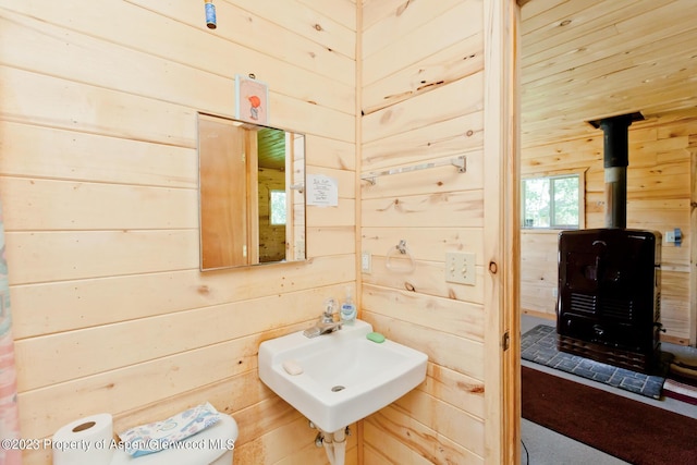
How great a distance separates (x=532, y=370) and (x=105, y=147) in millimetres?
3508

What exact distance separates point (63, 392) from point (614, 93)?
395 centimetres

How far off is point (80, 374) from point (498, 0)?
5.67 feet

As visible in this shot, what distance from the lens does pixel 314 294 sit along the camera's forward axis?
4.66ft

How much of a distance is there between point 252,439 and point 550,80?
10.2ft

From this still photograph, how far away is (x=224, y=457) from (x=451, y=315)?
0.89m

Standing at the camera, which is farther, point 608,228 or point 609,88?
point 608,228

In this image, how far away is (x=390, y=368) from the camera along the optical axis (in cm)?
118

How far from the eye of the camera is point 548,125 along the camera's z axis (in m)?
3.71

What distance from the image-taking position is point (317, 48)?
4.57 ft

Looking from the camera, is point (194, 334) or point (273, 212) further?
point (273, 212)

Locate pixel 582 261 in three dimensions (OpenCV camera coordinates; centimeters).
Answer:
(229, 29, 309)

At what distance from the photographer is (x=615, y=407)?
7.61 feet

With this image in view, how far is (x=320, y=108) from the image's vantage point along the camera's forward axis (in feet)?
4.64

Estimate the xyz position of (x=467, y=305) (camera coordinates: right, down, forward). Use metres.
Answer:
(0.44, 0.27, 1.16)

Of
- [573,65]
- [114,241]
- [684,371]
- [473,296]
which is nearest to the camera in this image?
[114,241]

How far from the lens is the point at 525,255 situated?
456 cm

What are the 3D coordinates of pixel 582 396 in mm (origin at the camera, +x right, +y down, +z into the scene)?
(1844, 1298, 2482)

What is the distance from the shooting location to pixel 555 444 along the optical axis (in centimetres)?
199

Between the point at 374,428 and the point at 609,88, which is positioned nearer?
the point at 374,428

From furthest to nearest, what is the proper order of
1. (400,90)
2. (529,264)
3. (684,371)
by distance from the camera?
1. (529,264)
2. (684,371)
3. (400,90)

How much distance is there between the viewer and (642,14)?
5.49ft

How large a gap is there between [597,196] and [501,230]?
12.9 ft
